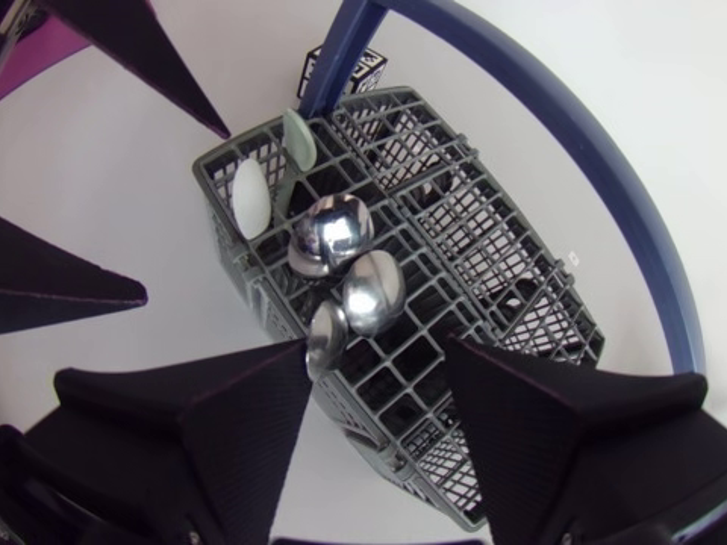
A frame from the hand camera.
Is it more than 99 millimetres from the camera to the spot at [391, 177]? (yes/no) Yes
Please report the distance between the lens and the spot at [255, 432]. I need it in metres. 0.075 metres
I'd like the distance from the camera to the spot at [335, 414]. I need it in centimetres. 20.3 centimetres
